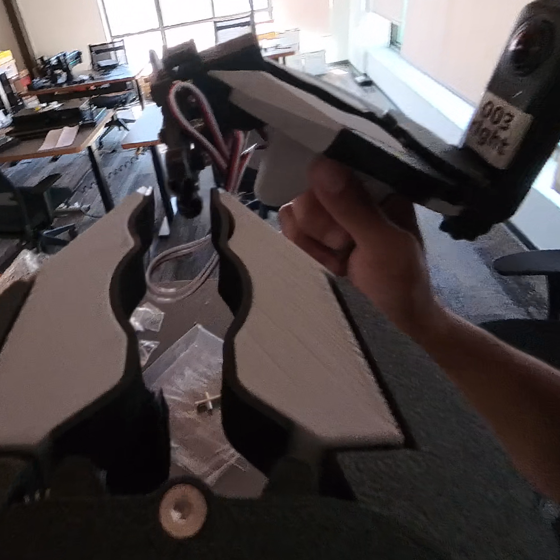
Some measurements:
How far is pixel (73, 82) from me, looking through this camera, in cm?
Depth: 370.8 centimetres.

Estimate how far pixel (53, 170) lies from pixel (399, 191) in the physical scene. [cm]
Best guess: 462.1 centimetres.

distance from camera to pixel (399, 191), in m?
0.214 metres.

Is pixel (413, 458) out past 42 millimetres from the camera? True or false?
true

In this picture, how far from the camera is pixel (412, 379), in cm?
Estimated at 8.1 centimetres.

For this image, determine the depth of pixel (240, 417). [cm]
Around 7.7 centimetres.

